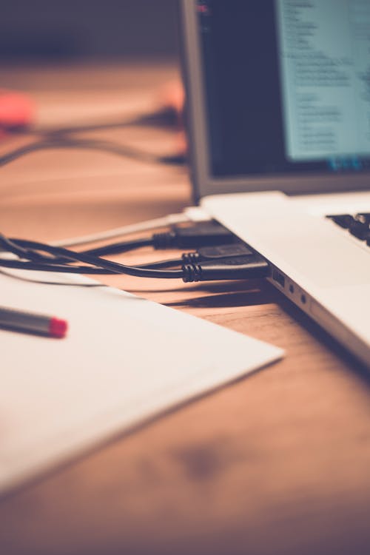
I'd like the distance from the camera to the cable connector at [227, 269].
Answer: 0.356 m
